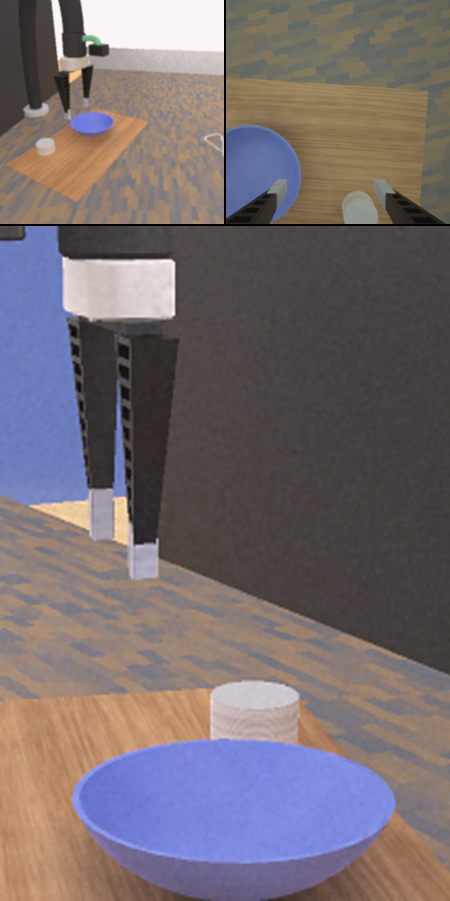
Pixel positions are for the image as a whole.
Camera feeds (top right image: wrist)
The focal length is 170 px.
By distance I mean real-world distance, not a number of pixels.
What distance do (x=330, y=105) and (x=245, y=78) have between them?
0.14m

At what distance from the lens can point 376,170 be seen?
271 mm

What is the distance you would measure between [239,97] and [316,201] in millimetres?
202

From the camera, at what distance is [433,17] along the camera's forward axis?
27.4cm

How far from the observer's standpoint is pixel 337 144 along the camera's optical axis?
0.27 metres

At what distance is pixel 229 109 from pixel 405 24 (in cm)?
30.3

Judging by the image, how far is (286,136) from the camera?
0.26 metres

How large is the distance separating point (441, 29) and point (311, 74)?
8.34 inches

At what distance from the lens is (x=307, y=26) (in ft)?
0.86

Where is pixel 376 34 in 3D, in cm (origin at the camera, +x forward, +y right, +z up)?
(26.9, 5.8, 11.9)

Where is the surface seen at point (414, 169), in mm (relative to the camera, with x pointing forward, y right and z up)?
(275, 117, -89)

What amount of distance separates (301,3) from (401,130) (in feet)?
0.82

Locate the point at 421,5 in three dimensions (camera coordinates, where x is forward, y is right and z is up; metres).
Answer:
(0.273, 0.127, 0.163)

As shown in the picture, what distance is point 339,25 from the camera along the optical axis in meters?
0.27

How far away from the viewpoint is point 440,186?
27.9 centimetres

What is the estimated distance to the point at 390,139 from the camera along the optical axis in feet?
0.89

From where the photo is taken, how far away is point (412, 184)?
0.28 metres

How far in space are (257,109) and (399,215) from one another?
0.23 meters
